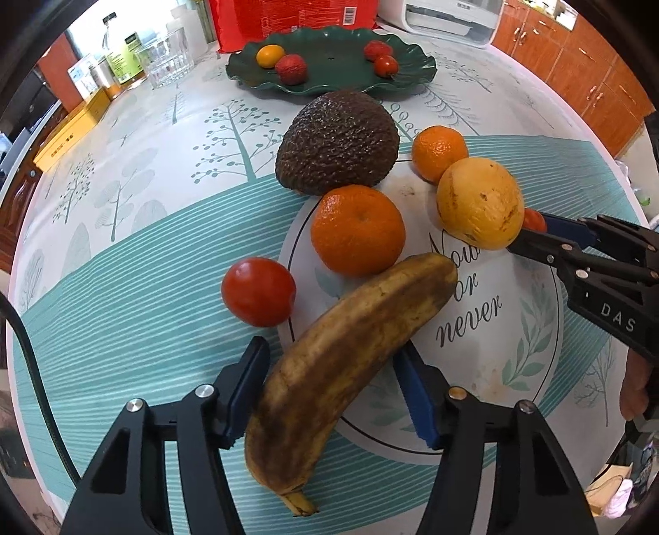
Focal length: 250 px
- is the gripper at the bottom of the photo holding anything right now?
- it doesn't look like it's gripping anything, its jaws are open on either side of the banana.
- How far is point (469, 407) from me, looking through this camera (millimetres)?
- Around 63 mm.
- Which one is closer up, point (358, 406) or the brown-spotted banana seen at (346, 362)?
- The brown-spotted banana seen at (346, 362).
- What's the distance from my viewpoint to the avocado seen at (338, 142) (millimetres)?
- Around 109 mm.
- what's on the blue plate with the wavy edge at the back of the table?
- that wavy plate is actually dark green, and it has small red and yellow fruit or veg on it.
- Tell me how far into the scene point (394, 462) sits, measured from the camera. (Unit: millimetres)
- Around 103 mm.
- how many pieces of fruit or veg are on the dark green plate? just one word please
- four
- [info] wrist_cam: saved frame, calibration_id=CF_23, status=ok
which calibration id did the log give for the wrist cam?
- the log gives the calibration id as CF_23.
